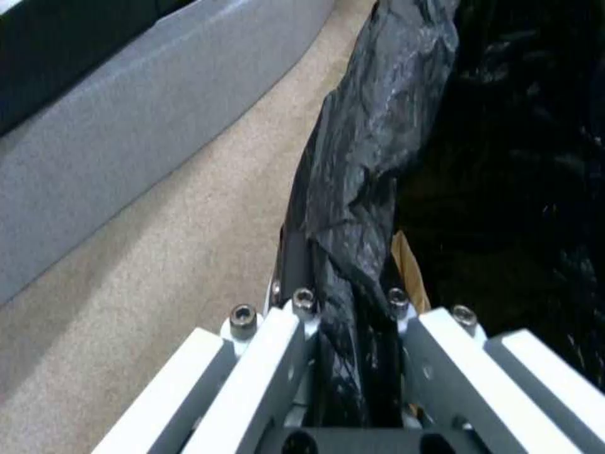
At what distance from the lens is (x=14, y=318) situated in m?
0.418

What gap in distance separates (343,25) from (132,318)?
0.760 metres

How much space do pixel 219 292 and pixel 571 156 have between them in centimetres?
42.0

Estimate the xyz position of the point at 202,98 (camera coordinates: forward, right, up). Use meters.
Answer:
(0.545, -0.179, 0.171)

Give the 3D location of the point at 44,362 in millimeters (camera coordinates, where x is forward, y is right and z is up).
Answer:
(399, -341, -134)

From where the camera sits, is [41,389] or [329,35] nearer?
[41,389]

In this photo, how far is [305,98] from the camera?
700mm

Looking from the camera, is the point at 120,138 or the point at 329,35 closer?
the point at 120,138

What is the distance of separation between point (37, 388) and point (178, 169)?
1.039 feet

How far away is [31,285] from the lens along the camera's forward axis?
1.446 feet

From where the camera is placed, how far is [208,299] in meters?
0.462

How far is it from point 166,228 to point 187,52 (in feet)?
0.707

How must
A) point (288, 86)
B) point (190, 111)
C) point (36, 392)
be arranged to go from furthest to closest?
point (288, 86) > point (190, 111) > point (36, 392)

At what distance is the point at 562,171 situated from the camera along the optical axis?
20.2 cm

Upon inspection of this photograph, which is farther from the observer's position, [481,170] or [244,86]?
[244,86]

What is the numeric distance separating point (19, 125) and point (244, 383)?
1.377ft

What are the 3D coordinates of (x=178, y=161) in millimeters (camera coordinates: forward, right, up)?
(563, -231, 89)

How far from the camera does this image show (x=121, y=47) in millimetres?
411

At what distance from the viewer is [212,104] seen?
571mm

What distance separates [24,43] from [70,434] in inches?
13.06

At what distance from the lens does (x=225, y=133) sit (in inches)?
24.68

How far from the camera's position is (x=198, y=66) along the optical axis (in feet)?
1.671

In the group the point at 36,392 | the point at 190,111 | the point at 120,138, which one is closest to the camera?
the point at 36,392
